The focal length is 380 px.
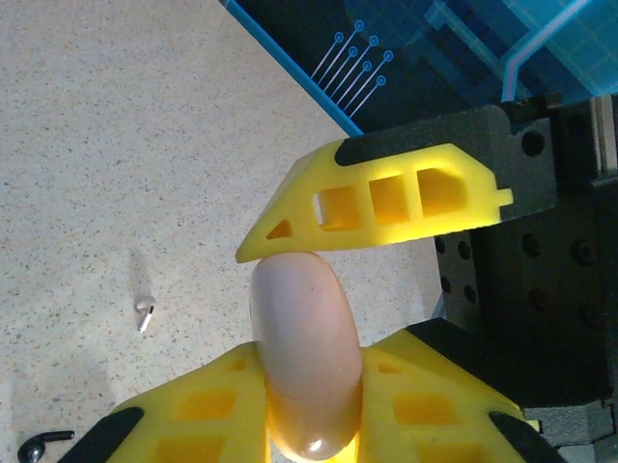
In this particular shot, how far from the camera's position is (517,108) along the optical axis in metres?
0.10

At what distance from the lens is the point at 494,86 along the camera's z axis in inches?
23.09

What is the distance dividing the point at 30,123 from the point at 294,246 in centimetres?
42.5

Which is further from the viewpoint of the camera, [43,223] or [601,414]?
[43,223]

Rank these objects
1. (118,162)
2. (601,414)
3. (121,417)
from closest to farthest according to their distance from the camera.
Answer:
(121,417) → (601,414) → (118,162)

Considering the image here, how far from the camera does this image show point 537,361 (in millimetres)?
107

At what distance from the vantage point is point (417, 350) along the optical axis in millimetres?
124

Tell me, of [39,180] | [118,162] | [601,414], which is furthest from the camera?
[118,162]

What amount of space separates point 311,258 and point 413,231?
0.02 m

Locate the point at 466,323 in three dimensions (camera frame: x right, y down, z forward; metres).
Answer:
(0.058, 0.034, 0.138)

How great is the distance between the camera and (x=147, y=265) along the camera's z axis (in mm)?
372

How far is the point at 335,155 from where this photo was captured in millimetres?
85

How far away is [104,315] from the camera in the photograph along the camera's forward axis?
1.081 feet

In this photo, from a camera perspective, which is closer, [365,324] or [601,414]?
[601,414]

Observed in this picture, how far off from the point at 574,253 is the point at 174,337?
33.7cm

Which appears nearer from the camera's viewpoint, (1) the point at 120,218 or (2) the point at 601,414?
(2) the point at 601,414

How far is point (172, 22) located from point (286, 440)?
67.5 cm

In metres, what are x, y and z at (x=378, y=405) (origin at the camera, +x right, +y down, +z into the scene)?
(0.012, 0.030, 0.064)

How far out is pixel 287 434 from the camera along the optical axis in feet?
0.23

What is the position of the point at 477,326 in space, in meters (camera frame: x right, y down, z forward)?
(0.059, 0.034, 0.131)

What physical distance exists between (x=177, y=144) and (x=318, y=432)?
460 millimetres

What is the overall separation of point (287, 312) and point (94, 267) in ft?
1.09

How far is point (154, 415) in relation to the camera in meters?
0.06
